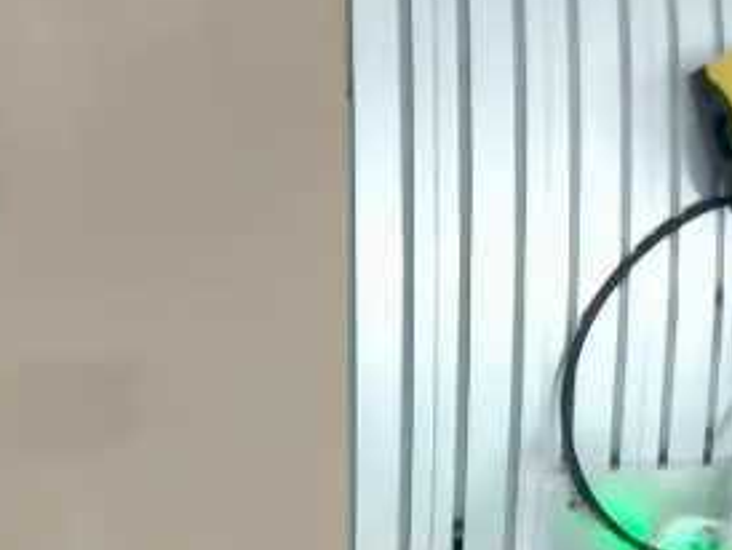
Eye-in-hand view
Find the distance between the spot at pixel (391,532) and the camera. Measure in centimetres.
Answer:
49.6
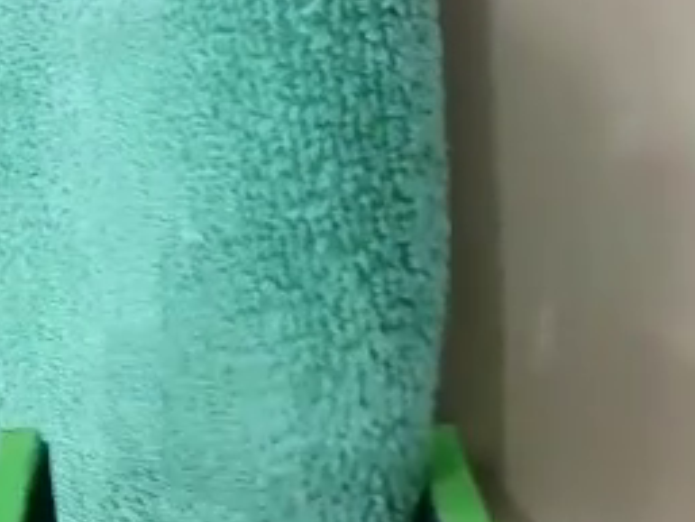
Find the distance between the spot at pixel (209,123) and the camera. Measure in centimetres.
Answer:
13.7
